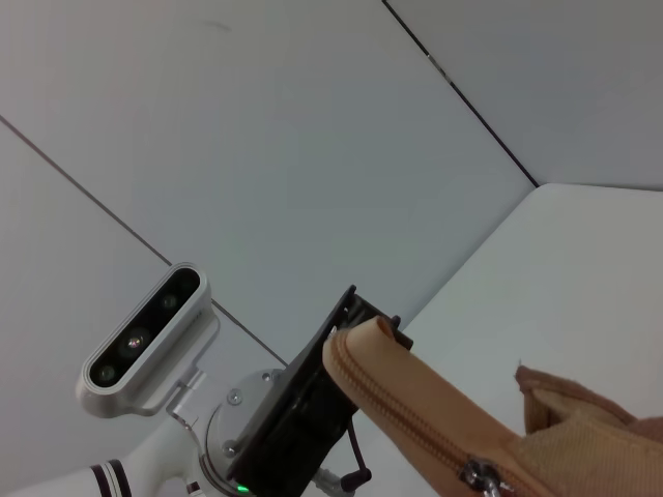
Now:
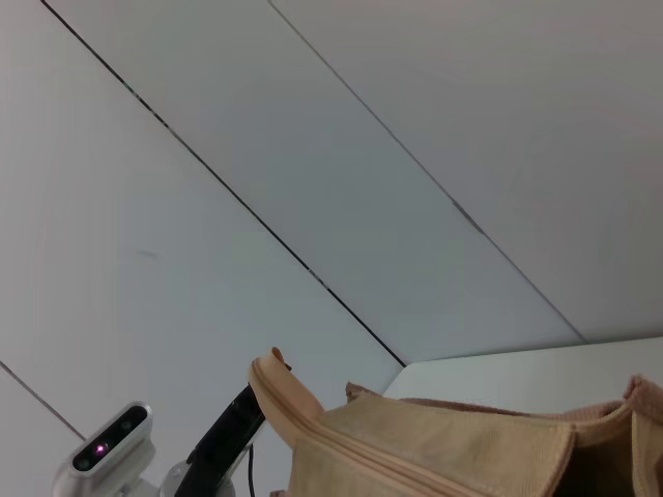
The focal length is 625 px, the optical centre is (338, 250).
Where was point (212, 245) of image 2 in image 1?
[305, 18]
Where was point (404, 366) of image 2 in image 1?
[537, 185]
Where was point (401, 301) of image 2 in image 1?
[558, 110]
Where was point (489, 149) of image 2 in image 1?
out of view
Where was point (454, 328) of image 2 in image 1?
[631, 153]
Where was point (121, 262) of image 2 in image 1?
[190, 38]
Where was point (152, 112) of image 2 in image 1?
out of view
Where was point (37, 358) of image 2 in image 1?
[98, 159]
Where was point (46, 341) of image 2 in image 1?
[105, 138]
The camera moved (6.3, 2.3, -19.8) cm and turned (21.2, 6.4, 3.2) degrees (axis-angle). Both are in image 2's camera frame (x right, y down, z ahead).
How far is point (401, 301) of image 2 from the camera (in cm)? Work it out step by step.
Same point in image 1: (558, 110)
Lens distortion: small
With the camera's turn undone = (558, 110) rotated by (-21.2, -6.4, -3.2) degrees = (477, 335)
Disparity in x = 477 − 401 = 76 px
Pixels from centre = 477 − 338 = 139 px
Depth = (focal length × move right − pixels from centre × move ahead) / disparity = (625 × 6.3 − 139 × (-19.8)) / 76 = (3937.5 − (-2752.2)) / 76 = 6689.7 / 76 = 88.0 cm
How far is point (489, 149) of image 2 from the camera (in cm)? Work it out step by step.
Same point in image 1: out of view, so can't triangulate
Depth by eye ≈ 58.2 cm
